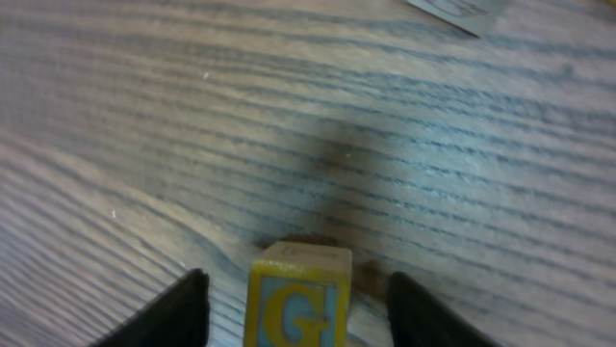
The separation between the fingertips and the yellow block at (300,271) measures 0.4 inches.
